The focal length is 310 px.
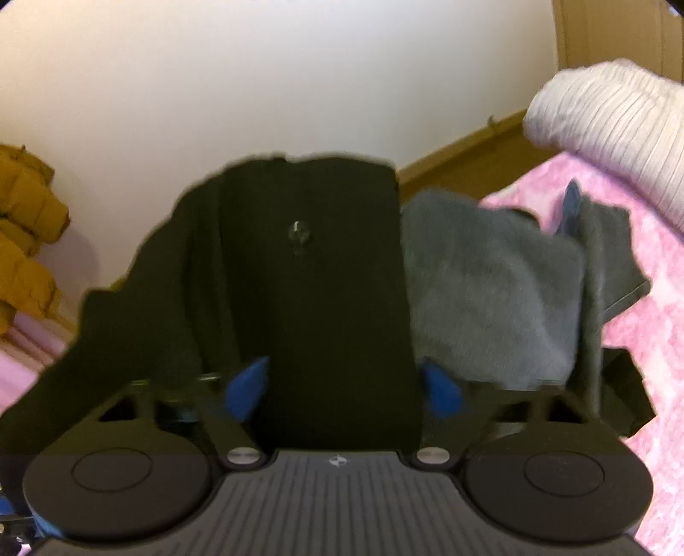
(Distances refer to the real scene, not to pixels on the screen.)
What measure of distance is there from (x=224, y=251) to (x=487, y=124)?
1.681m

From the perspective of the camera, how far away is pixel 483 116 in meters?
1.328

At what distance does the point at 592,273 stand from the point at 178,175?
113.3 centimetres

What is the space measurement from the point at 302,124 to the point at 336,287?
1066 millimetres

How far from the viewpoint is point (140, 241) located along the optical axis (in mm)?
1024

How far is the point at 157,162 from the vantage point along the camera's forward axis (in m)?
0.884

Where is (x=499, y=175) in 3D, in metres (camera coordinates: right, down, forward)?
(0.803, -0.560, 1.373)

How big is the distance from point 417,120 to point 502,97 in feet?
1.961

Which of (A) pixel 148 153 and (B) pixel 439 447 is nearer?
(B) pixel 439 447

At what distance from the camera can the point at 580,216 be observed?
0.835ft

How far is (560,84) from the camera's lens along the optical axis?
45.5 centimetres

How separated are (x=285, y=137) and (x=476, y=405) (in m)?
1.150

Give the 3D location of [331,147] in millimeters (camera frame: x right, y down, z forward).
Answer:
(-28, -542, 1151)

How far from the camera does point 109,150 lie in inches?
30.15

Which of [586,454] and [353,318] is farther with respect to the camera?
[353,318]

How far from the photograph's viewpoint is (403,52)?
3.195 ft

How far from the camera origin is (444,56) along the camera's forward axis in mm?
1036

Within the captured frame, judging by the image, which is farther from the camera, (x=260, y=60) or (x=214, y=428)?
(x=260, y=60)

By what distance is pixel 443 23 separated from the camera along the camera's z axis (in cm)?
92.0

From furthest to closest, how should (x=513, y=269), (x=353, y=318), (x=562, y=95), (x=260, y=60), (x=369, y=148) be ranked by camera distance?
(x=369, y=148), (x=260, y=60), (x=562, y=95), (x=513, y=269), (x=353, y=318)

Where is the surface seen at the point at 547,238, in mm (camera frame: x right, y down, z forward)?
(147, -35, 186)

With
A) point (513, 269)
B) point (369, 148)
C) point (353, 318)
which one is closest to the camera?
point (353, 318)

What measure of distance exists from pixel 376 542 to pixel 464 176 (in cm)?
162.7
